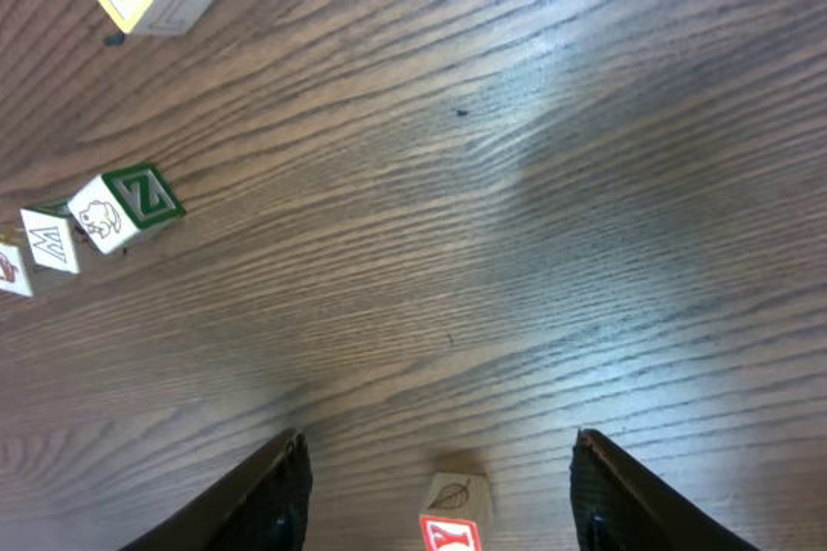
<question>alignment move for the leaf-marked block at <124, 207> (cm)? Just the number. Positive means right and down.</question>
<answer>[-14.4, -0.5]</answer>
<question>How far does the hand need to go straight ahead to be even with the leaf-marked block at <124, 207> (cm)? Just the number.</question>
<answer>14.4</answer>
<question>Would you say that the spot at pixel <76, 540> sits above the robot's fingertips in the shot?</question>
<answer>no</answer>
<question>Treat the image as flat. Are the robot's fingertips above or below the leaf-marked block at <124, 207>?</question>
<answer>below</answer>
